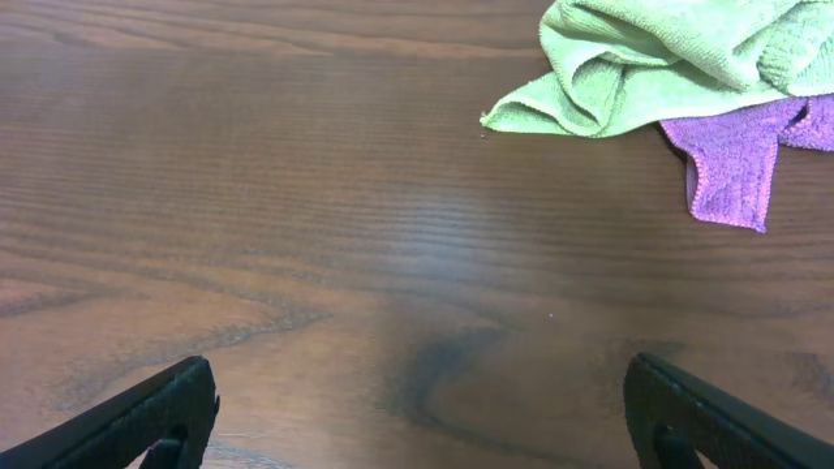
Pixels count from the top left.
- distance from fingertips to the green cloth at pixel (658, 59): 23 cm.
- the purple cloth at pixel (731, 141) left-right relation to gripper: Right.
- the purple cloth at pixel (731, 141) forward offset from the gripper tips along the gripper's pointing direction: 14 cm.
